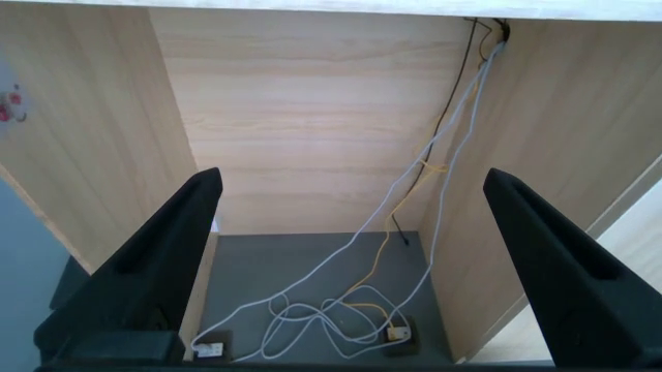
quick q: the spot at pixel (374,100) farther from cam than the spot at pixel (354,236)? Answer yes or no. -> no
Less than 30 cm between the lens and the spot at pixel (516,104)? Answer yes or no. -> no
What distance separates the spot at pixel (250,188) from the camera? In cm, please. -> approx. 108.5 cm
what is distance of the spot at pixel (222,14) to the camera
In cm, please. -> approx. 73.4 cm
